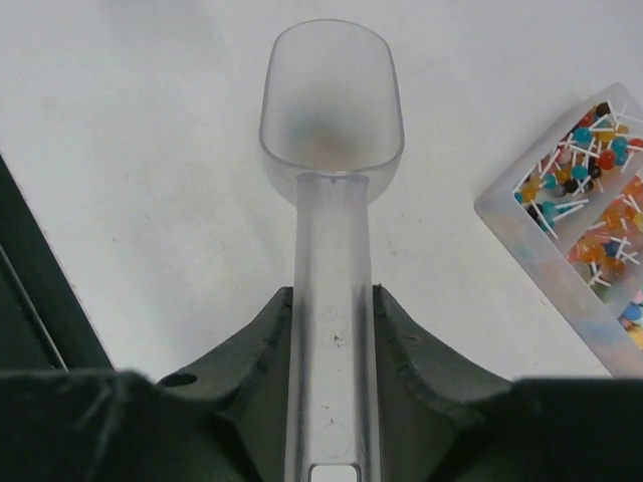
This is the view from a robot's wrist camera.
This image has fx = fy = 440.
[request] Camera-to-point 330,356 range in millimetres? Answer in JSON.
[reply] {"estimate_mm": 116}
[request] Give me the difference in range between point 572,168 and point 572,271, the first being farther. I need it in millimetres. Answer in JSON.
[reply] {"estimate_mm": 57}
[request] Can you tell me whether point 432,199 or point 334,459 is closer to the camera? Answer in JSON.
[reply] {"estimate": "point 334,459"}
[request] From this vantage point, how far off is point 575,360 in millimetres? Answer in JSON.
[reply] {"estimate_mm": 397}
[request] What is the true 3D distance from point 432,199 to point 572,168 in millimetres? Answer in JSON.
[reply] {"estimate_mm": 143}
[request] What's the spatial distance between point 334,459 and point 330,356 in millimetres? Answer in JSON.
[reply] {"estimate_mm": 25}
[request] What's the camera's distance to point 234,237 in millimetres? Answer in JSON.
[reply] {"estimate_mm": 351}
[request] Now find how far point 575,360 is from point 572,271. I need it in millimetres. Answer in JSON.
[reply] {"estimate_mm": 107}
